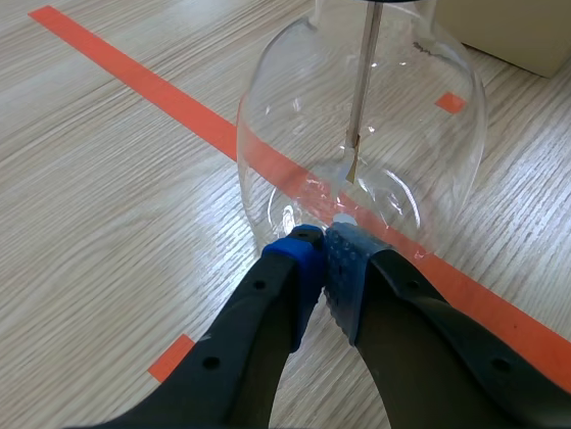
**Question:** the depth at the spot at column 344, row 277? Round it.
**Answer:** I'd say 4 inches.

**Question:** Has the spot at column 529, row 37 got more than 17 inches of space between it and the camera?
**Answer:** Nope

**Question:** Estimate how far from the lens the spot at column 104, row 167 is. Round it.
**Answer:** Somewhere near 9 inches.

